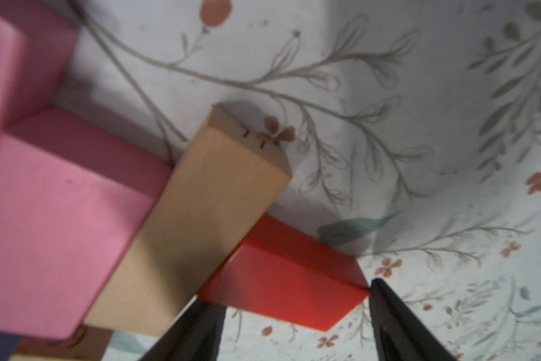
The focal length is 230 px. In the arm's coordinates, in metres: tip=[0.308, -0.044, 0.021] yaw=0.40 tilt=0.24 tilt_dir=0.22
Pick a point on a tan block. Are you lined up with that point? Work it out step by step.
Tan block: at (209, 210)
Spot straight below the gripper: (295, 289)
Gap right in the image: about -0.024 m
Gap up in the image: about 0.051 m
Image right, in the arm's axes = (cos(yaw), sin(yaw)) = (cos(0.40), sin(0.40)) = (0.921, 0.389)
Image up, in the arm's axes = (-sin(yaw), cos(yaw)) = (-0.389, 0.921)
Move = gap right * image right + gap up * image up = -0.024 * (0.921, 0.389) + 0.051 * (-0.389, 0.921) = (-0.042, 0.038) m
New position = tip + move = (0.308, -0.044) + (-0.042, 0.038) = (0.266, -0.006) m
Distance to move = sqrt((-0.042)^2 + 0.038^2) = 0.057 m
Lined up (within 0.02 m)? 0.057 >= 0.02, so no
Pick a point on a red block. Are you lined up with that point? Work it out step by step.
Red block: at (287, 284)
Spot straight below the gripper: (295, 289)
Gap right in the image: about -0.005 m
Gap up in the image: about 0.018 m
Image right, in the arm's axes = (cos(yaw), sin(yaw)) = (cos(0.40), sin(0.40)) = (0.921, 0.389)
Image up, in the arm's axes = (-sin(yaw), cos(yaw)) = (-0.389, 0.921)
Move = gap right * image right + gap up * image up = -0.005 * (0.921, 0.389) + 0.018 * (-0.389, 0.921) = (-0.012, 0.015) m
New position = tip + move = (0.308, -0.044) + (-0.012, 0.015) = (0.296, -0.029) m
Distance to move = sqrt((-0.012)^2 + 0.015^2) = 0.019 m
Lined up (within 0.02 m)? 0.019 < 0.02, so yes
